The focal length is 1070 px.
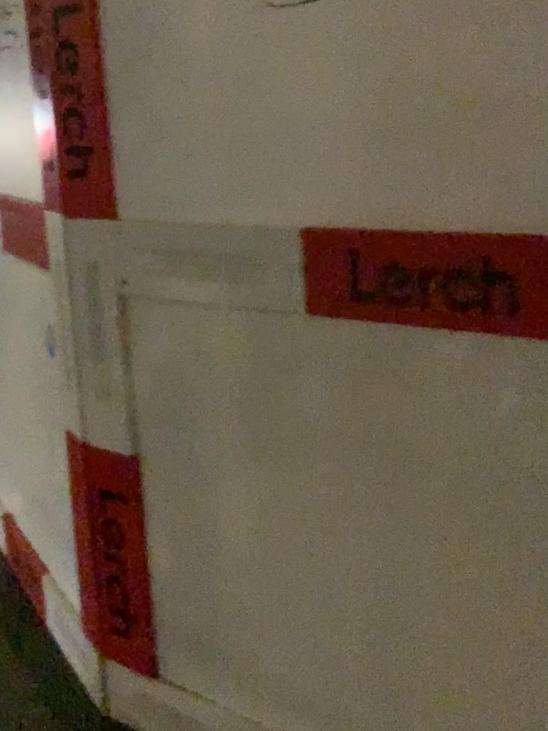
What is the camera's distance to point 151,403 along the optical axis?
2162mm

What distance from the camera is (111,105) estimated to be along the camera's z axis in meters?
2.06

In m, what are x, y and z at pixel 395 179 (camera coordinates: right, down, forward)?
(0.19, -0.29, 1.64)

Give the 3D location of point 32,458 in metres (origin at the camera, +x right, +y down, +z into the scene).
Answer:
(-0.64, 0.25, 2.82)

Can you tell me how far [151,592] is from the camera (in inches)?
90.3

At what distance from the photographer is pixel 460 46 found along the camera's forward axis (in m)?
1.51

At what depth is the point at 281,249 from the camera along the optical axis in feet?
5.97

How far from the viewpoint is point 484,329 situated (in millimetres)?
1583

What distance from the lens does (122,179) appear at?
2082 millimetres

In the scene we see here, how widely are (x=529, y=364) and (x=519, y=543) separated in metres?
0.28

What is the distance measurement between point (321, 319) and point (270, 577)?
0.55 metres

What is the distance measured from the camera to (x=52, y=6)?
6.84ft

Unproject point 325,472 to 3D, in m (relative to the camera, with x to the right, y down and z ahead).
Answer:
(0.09, 0.19, 1.88)

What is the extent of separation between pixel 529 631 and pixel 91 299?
1082 millimetres

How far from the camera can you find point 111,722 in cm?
243
